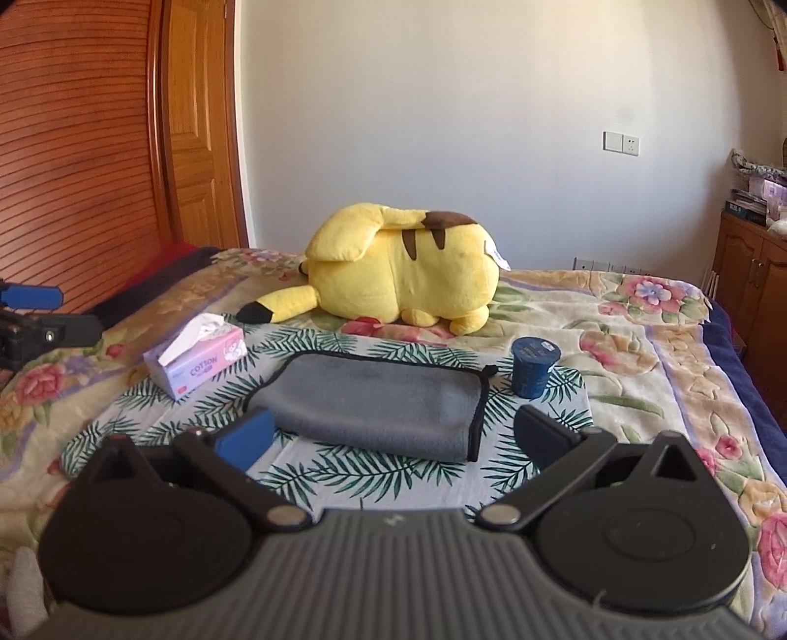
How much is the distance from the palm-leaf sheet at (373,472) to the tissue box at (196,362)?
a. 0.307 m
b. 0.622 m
a.
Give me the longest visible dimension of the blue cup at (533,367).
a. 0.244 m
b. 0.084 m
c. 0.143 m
b.
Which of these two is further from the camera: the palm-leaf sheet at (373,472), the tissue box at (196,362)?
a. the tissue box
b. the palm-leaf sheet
a.
